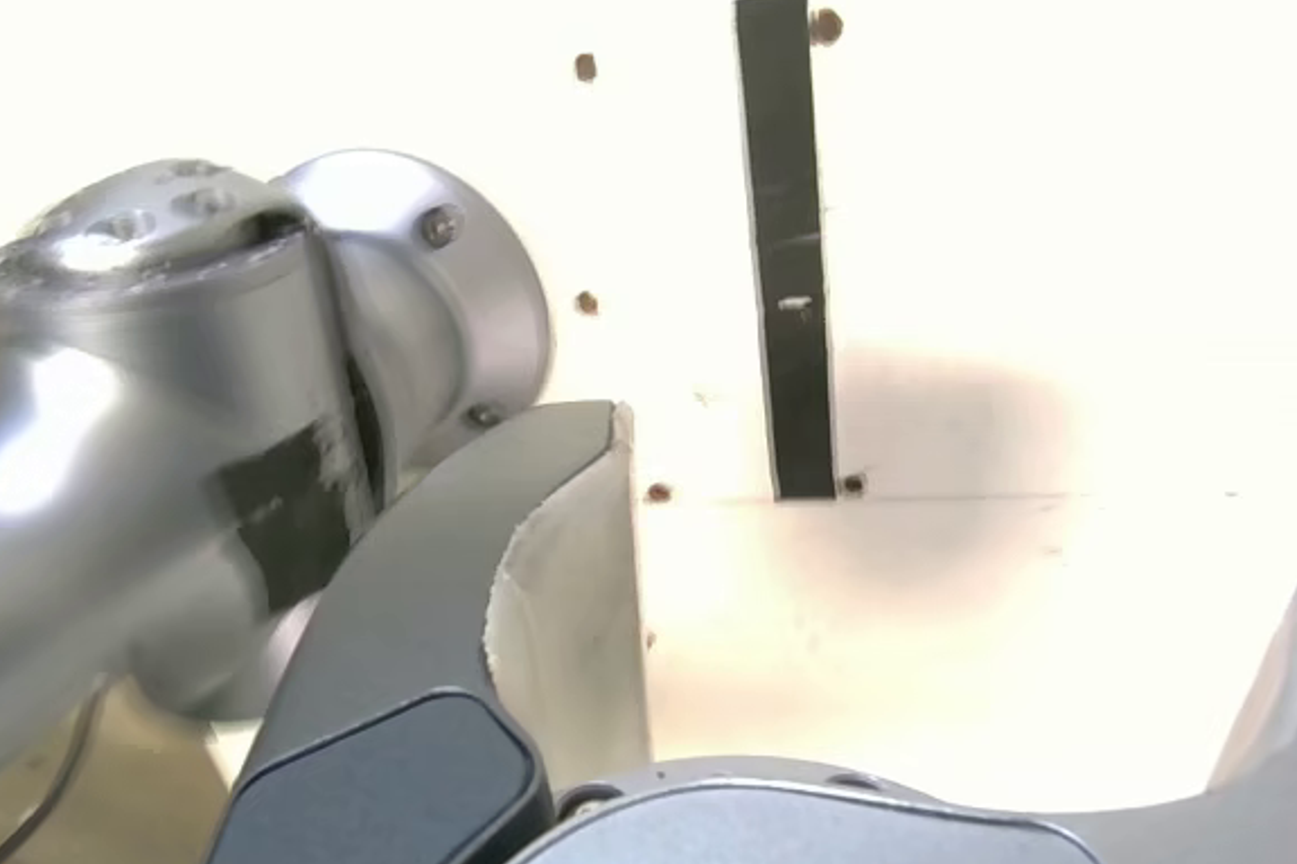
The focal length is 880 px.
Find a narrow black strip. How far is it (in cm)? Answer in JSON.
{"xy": [772, 23], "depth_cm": 22.5}
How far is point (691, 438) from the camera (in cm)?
29.2
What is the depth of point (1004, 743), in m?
0.331
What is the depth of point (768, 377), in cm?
27.5
